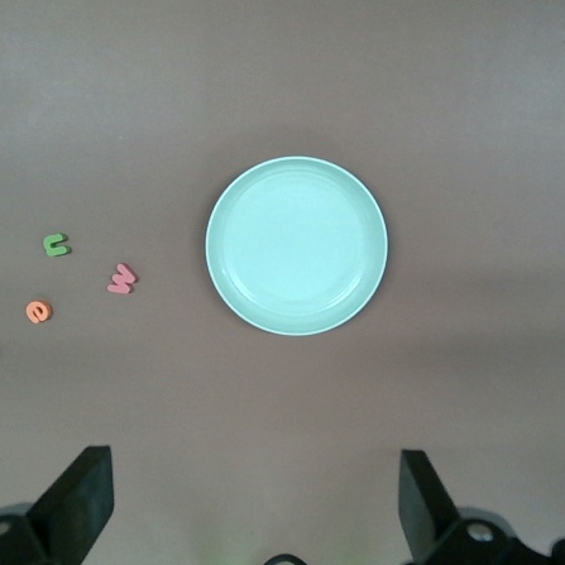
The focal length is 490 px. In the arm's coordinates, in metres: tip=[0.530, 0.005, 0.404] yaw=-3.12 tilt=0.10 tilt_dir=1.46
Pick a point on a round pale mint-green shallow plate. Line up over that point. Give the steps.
Round pale mint-green shallow plate: at (296, 239)
Spot straight below the gripper: (283, 259)
Offset right in the image ≈ 0.015 m
Offset up in the image ≈ 0.024 m
Image right, in the arm's axes = (cos(yaw), sin(yaw)) = (cos(-3.12), sin(-3.12)) = (-1.000, -0.022)
Image up, in the arm's axes = (-sin(yaw), cos(yaw)) = (0.022, -1.000)
Move = offset right * image right + offset up * image up = 0.015 * (-1.000, -0.022) + 0.024 * (0.022, -1.000) = (-0.014, -0.024) m
New position = tip + move = (0.530, 0.005) + (-0.014, -0.024) = (0.516, -0.019) m
Length of the move = sqrt((-0.014)^2 + (-0.024)^2) = 0.028 m
Lined up before the move (within 0.02 m)? 0.028 >= 0.02, so no
